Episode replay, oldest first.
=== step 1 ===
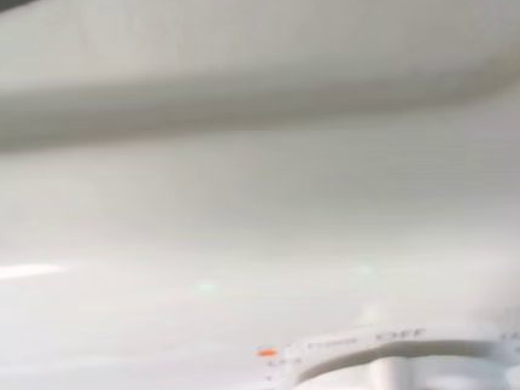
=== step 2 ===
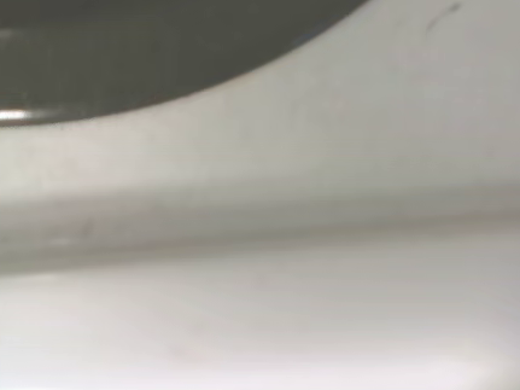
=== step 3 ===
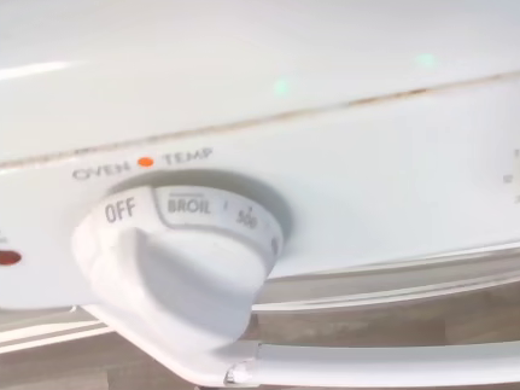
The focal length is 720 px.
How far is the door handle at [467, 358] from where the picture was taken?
approximately 294 millimetres
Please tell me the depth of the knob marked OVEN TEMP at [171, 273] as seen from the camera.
approximately 201 millimetres
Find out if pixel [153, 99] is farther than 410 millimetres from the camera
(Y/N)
N
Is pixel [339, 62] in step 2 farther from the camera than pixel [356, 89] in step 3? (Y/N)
N
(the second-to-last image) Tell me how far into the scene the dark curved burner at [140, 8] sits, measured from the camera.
approximately 112 millimetres
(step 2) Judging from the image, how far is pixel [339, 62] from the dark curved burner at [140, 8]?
approximately 31 millimetres
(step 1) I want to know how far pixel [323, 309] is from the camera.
approximately 123 millimetres
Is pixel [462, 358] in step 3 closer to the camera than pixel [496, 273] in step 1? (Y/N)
N
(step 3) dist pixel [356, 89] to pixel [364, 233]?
approximately 71 millimetres
